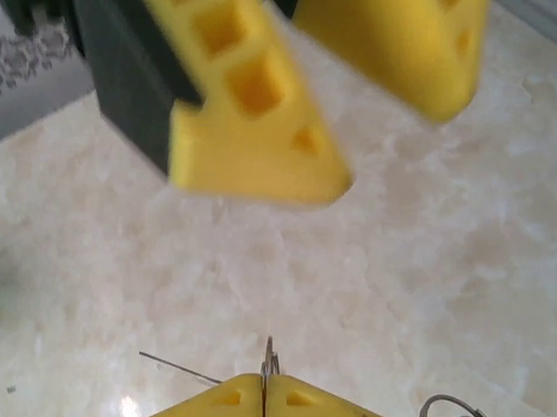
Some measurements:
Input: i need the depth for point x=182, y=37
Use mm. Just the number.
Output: 81
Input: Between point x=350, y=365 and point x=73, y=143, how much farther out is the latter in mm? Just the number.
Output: 237
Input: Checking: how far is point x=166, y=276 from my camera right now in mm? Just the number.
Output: 487
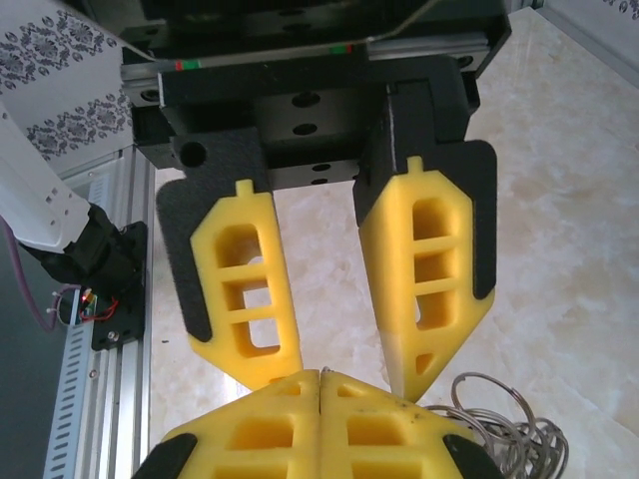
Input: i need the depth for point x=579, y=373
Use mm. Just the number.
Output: 355
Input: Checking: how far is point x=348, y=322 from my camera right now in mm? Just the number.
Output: 440
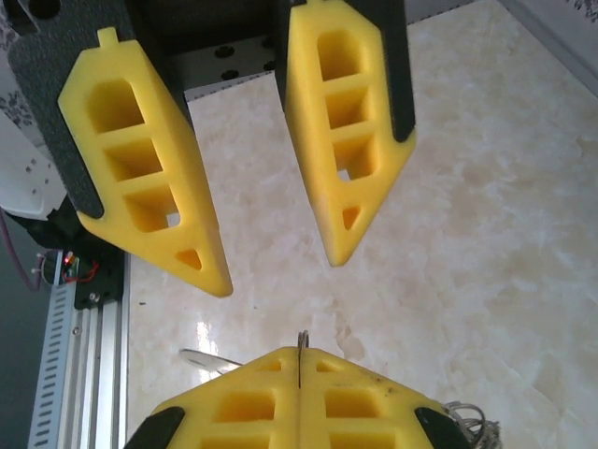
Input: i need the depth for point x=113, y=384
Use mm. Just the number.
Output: 455
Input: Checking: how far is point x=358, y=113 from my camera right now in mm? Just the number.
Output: 97
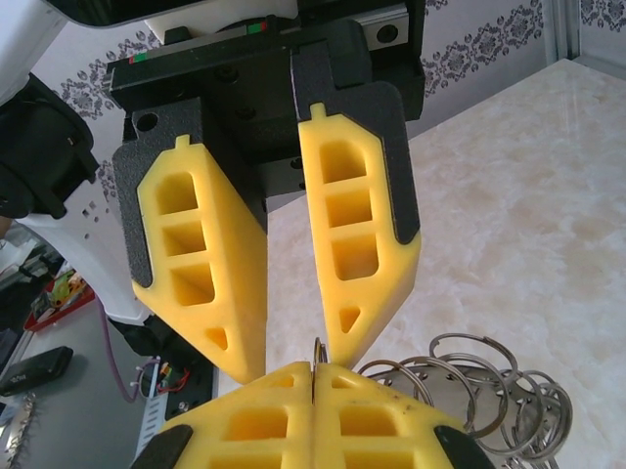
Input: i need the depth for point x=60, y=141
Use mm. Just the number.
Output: 317
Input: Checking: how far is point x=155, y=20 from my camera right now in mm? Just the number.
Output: 114
